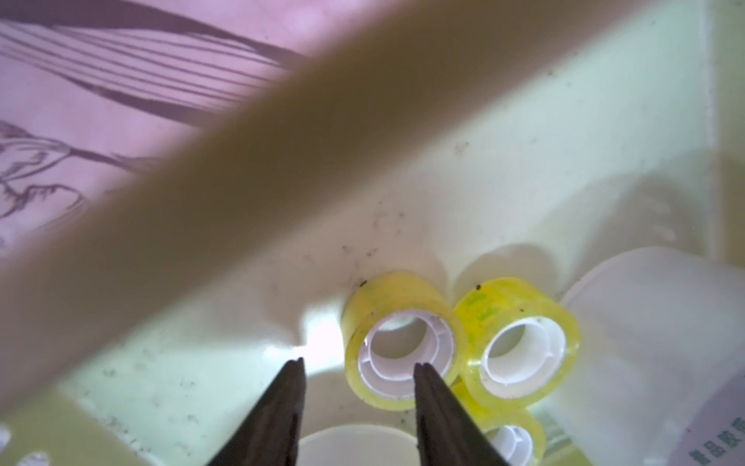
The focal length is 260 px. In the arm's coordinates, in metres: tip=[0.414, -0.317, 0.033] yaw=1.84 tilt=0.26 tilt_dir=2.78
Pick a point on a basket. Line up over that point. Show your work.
Basket: pixel (524, 161)
Going straight down, the gripper lands at: (360, 376)
Gap right in the image ~ 0.062 m
Gap up in the image ~ 0.071 m
Image right, in the arm's axes = (cos(yaw), sin(yaw)) = (cos(1.84), sin(1.84)) = (-0.266, 0.964)
Image up, in the arm's axes = (-sin(yaw), cos(yaw)) = (-0.964, -0.266)
Move = gap right * image right + gap up * image up = 0.062 * (-0.266, 0.964) + 0.071 * (-0.964, -0.266) = (-0.085, 0.041) m
Goal = tip + move = (0.414, -0.317) + (-0.085, 0.041) = (0.329, -0.276) m
Distance to move = sqrt((-0.085)**2 + 0.041**2) = 0.094 m
Lined up before moving (within 0.02 m)? 0.094 >= 0.02, so no
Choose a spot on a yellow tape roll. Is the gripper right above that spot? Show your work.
Yellow tape roll: pixel (402, 290)
Going straight down, the gripper lands at: (360, 376)
Gap right in the image ~ 0.016 m
Gap up in the image ~ 0.030 m
Image right, in the arm's axes = (cos(yaw), sin(yaw)) = (cos(1.84), sin(1.84)) = (-0.266, 0.964)
Image up, in the arm's axes = (-sin(yaw), cos(yaw)) = (-0.964, -0.266)
Move = gap right * image right + gap up * image up = 0.016 * (-0.266, 0.964) + 0.030 * (-0.964, -0.266) = (-0.033, 0.007) m
Goal = tip + move = (0.414, -0.317) + (-0.033, 0.007) = (0.381, -0.310) m
Distance to move = sqrt((-0.033)**2 + 0.007**2) = 0.034 m
Lined up (within 0.02 m)? 0.034 >= 0.02, so no
